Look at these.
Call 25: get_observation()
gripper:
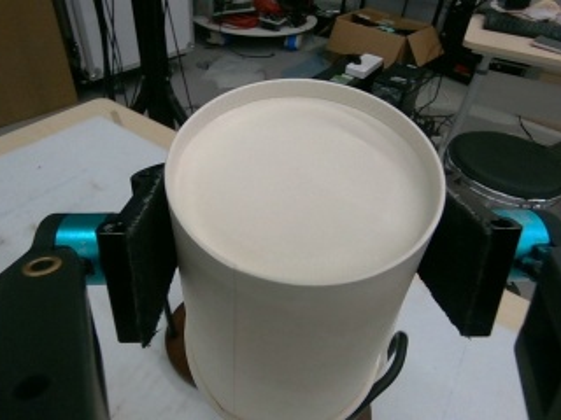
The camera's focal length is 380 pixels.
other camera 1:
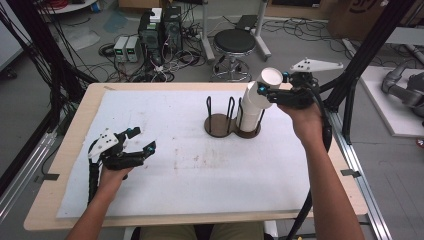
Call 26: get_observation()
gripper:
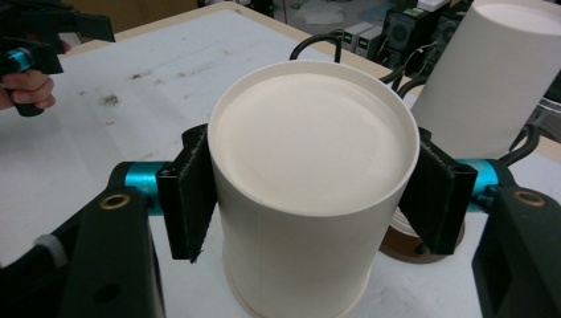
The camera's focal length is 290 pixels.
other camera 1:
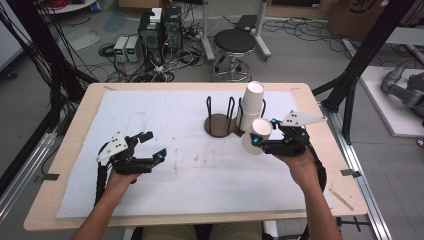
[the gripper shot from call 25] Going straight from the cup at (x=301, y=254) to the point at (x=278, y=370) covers 1.3 inches.
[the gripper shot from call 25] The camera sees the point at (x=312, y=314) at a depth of 3.0 inches.
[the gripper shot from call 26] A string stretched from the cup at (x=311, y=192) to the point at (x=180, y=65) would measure 18.5 inches.
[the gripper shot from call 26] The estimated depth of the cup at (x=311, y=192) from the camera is 3.0 inches.
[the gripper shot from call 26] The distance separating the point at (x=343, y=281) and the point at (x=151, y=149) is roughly 12.4 inches.
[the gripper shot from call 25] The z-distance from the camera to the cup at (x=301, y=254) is 3.1 inches.
